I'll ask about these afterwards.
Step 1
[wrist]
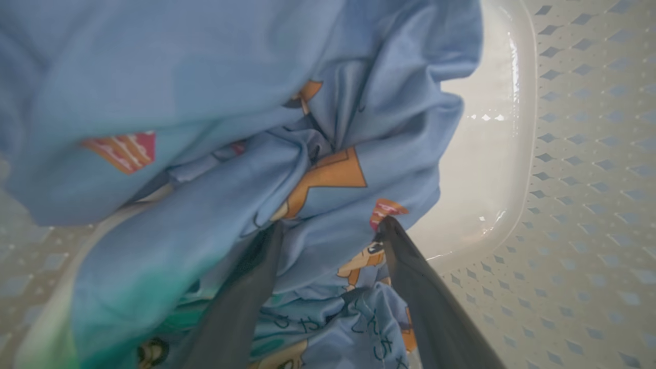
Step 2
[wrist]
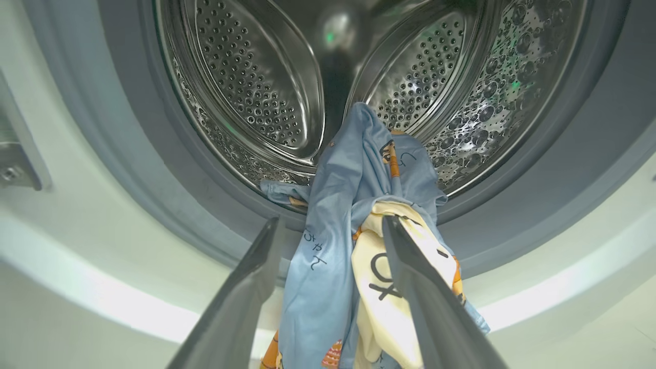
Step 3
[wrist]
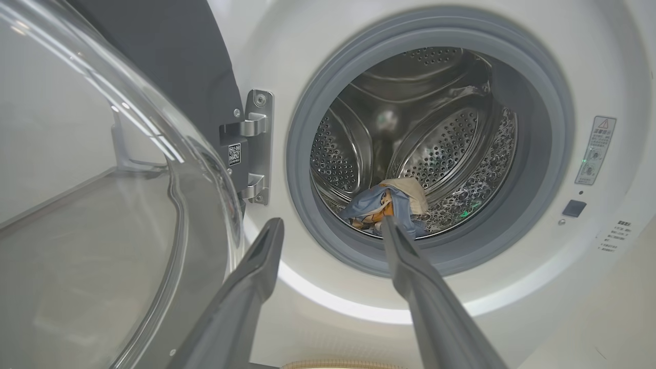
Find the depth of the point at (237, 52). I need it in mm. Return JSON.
{"value_mm": 196}
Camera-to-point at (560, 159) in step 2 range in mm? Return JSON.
{"value_mm": 186}
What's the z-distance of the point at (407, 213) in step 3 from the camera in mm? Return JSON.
{"value_mm": 364}
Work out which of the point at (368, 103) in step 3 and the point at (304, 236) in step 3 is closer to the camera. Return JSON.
{"value": "point at (304, 236) in step 3"}
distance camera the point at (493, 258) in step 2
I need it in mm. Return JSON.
{"value_mm": 188}
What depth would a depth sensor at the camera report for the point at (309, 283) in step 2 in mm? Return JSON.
{"value_mm": 161}
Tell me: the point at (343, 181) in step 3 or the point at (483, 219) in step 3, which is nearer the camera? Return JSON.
{"value": "point at (483, 219) in step 3"}
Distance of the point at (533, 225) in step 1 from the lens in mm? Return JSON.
{"value_mm": 195}
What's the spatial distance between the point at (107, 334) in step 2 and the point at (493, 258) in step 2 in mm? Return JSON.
{"value_mm": 258}
